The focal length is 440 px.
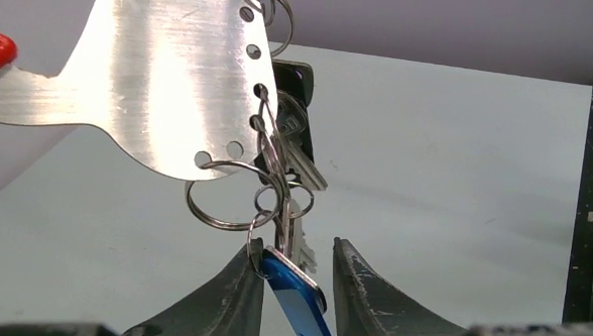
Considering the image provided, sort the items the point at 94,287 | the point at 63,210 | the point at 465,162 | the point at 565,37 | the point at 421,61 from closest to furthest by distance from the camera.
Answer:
the point at 94,287 < the point at 465,162 < the point at 63,210 < the point at 565,37 < the point at 421,61

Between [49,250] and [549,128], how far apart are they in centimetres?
63.5

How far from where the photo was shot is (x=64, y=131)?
2.250ft

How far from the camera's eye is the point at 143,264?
0.482m

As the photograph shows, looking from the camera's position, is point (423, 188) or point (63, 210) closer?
point (423, 188)

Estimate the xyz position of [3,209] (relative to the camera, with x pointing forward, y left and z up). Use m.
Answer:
(0.582, 0.394, -0.056)

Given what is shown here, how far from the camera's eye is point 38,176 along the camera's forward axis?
2.045 feet

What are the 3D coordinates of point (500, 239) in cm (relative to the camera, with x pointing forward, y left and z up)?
(44.0, -21.1, -7.4)

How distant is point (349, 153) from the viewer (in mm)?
563

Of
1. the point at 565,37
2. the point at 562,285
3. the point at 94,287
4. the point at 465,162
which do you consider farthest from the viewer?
the point at 565,37

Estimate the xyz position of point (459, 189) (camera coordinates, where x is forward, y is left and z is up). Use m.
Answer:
(0.495, -0.187, -0.025)

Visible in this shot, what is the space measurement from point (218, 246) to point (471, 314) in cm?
27.2

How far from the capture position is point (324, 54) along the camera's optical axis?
0.747 meters

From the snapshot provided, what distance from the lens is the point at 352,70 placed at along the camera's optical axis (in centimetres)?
70.1

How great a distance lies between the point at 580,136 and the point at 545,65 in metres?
0.174

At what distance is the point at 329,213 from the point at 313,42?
17.39 inches

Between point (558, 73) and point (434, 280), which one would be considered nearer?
point (434, 280)

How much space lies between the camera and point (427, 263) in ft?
1.416

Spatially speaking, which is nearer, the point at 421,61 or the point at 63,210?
the point at 63,210

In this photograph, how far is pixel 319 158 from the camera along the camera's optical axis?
22.24 inches

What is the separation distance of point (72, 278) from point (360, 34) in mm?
589

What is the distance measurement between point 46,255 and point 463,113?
55.8 cm

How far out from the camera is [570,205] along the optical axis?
0.458 meters
